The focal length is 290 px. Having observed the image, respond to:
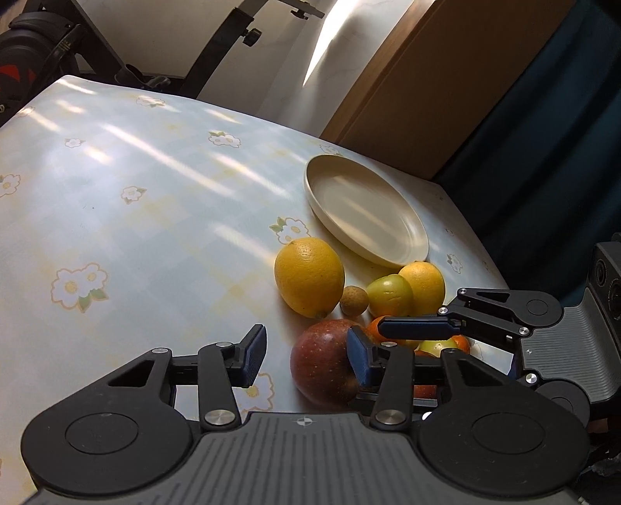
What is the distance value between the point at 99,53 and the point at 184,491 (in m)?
0.870

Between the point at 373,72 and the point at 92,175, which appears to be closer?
the point at 92,175

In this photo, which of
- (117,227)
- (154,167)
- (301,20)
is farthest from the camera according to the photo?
(301,20)

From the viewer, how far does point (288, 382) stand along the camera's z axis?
200 mm

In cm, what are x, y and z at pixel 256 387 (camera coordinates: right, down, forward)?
(-3.4, 8.6, 18.5)

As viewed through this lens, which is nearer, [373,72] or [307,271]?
[307,271]

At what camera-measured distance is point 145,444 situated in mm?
45

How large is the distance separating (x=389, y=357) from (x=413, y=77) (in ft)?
1.835

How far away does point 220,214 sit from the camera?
266 millimetres

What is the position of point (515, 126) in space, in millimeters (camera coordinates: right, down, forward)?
(539, -350, 540)

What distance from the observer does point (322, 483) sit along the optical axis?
1.55 inches

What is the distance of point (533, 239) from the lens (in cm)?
55.2

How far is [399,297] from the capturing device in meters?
0.256

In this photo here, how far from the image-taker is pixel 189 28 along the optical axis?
26.66 inches

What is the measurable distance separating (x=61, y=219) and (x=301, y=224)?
242 millimetres

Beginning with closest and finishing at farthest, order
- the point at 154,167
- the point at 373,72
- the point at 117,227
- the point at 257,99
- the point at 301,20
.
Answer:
the point at 117,227, the point at 154,167, the point at 373,72, the point at 301,20, the point at 257,99

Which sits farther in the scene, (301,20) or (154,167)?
(301,20)

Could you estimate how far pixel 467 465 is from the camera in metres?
0.039

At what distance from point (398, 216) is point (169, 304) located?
347 mm

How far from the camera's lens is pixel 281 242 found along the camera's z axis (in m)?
0.283

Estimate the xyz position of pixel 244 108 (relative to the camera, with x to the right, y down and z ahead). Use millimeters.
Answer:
(-243, -607, 1014)

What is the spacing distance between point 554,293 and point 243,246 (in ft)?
2.301

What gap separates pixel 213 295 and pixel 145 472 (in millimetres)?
180
